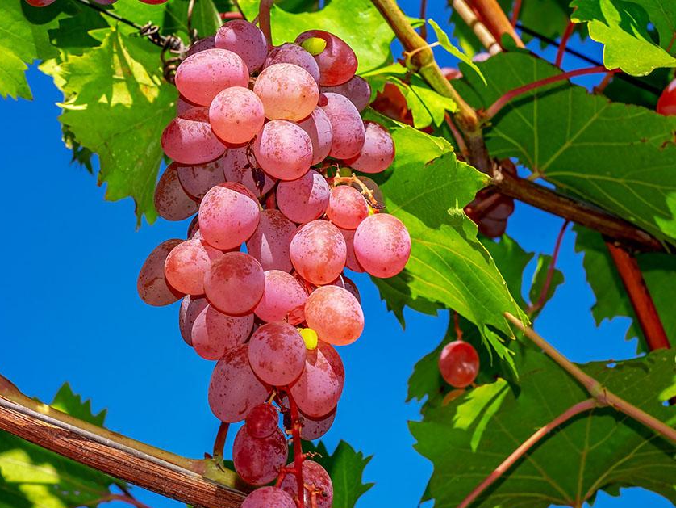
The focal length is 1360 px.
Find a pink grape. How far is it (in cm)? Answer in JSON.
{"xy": [235, 386], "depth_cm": 41.0}
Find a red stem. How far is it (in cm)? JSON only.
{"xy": [507, 465], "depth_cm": 56.6}
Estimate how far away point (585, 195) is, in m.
0.65
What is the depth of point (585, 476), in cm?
65.2
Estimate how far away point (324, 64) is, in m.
0.47
